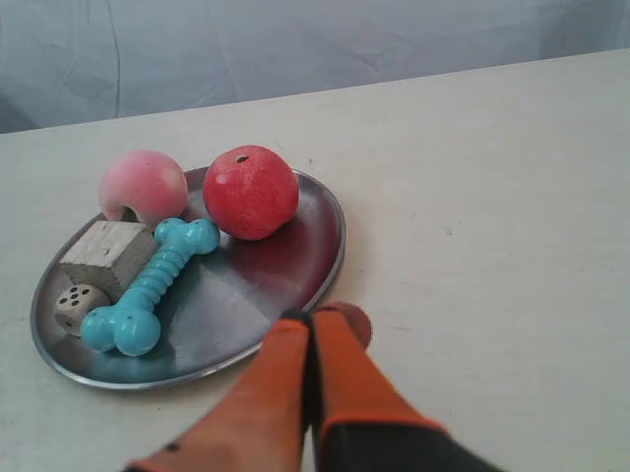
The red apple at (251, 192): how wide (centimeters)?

approx. 7.9 cm

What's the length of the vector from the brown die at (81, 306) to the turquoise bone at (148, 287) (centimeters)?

approx. 4.8 cm

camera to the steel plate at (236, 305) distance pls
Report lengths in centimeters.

approx. 37.2 cm

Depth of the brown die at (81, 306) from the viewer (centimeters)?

approx. 36.1 cm

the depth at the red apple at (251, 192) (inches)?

approx. 15.3 in

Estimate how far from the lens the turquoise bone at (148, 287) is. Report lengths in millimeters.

approx. 372 mm

